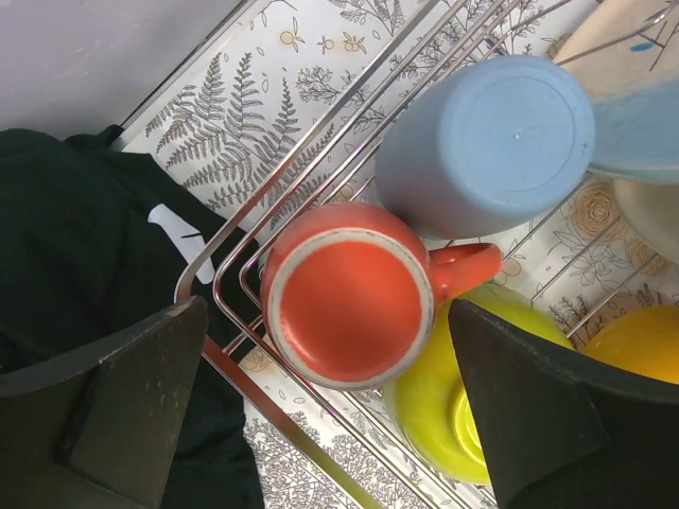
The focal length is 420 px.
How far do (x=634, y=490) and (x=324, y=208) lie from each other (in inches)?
4.91

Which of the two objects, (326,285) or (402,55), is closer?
(326,285)

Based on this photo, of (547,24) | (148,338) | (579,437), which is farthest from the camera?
(547,24)

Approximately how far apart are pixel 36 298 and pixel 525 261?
26.6 cm

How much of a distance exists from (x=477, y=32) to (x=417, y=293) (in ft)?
0.67

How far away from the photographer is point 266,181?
0.16 metres

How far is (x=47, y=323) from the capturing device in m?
0.17

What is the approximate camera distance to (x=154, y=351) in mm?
108

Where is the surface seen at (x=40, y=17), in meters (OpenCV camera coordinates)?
(-0.144, -0.119, 0.204)

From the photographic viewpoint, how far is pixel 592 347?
0.777 ft

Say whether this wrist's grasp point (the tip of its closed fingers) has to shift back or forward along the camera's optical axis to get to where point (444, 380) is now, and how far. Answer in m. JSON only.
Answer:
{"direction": "forward", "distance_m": 0.048}

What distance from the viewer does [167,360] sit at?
0.12 meters

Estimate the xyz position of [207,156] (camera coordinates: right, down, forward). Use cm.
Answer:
(-8.2, -6.7, 27.4)

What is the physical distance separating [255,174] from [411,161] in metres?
0.14

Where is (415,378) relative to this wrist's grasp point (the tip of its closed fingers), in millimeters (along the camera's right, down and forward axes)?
(43, 42, 58)

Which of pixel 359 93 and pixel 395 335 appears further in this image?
pixel 359 93

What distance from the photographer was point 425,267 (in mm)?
146

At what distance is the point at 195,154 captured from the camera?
274mm

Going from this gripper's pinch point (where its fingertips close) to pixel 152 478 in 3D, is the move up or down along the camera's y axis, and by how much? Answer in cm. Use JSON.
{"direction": "down", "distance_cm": 3.9}

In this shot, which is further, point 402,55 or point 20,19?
point 402,55

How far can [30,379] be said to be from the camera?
7.6 cm

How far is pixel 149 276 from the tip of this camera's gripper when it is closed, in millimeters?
107

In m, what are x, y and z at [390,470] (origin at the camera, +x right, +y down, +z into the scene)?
(0.041, 0.144, 0.280)

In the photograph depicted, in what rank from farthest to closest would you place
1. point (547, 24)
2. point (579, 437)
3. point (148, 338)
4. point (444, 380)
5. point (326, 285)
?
point (547, 24) → point (444, 380) → point (326, 285) → point (148, 338) → point (579, 437)

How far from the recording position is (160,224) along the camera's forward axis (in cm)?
21.3

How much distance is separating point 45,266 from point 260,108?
158 mm

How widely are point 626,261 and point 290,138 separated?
23.0cm
